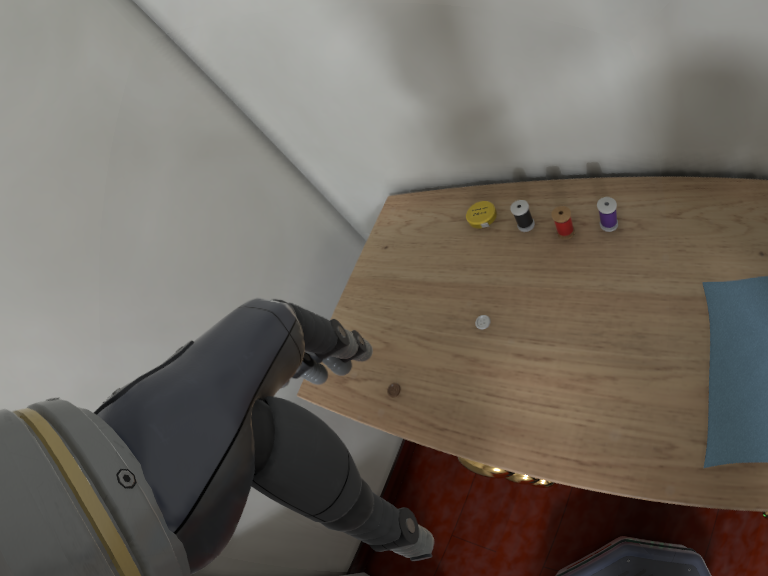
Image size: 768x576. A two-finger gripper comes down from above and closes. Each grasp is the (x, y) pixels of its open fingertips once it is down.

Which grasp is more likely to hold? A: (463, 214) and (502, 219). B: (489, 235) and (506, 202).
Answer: A

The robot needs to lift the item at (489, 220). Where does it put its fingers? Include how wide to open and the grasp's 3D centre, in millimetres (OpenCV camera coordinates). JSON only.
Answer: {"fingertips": [[464, 226], [502, 207]], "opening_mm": 72, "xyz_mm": [164, -118, 578]}

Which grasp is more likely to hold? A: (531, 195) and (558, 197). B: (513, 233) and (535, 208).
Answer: B

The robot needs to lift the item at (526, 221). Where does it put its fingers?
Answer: [[510, 225], [539, 215]]

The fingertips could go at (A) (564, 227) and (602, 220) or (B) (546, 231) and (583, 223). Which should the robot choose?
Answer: B

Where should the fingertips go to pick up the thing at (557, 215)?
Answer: [[549, 231], [580, 223]]

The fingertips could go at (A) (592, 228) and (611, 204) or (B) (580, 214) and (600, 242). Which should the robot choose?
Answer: A

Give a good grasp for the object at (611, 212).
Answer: [[592, 220], [624, 218]]

